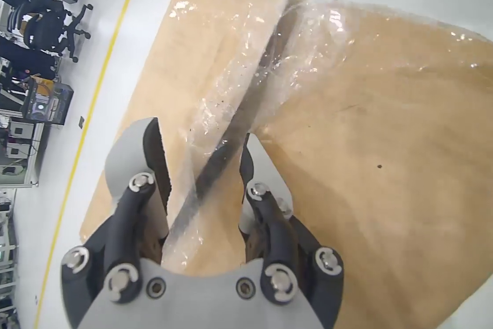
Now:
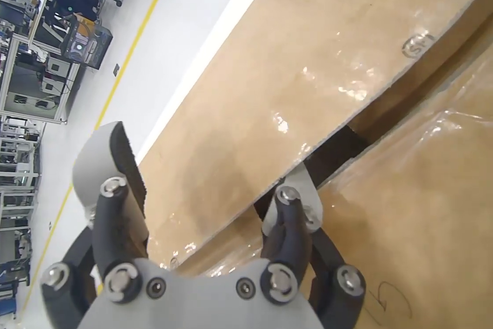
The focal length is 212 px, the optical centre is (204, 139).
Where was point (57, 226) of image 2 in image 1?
[43, 299]
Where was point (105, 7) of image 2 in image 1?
[62, 64]
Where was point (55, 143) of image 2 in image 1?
[29, 208]
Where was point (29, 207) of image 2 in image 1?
[11, 284]
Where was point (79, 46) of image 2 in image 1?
[40, 106]
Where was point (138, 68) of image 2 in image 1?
[103, 116]
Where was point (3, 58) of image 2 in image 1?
out of view
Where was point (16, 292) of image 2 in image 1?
out of view
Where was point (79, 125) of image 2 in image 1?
[51, 184]
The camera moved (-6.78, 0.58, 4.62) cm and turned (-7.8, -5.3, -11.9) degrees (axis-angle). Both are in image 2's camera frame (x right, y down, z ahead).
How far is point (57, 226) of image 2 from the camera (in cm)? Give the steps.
Same point in image 1: (43, 299)
Lens distortion: too large to triangulate
Depth by eye ≈ 295.9 cm
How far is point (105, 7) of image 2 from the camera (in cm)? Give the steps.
Same point in image 1: (62, 64)
Lens distortion: too large to triangulate
Depth by eye ≈ 273.8 cm
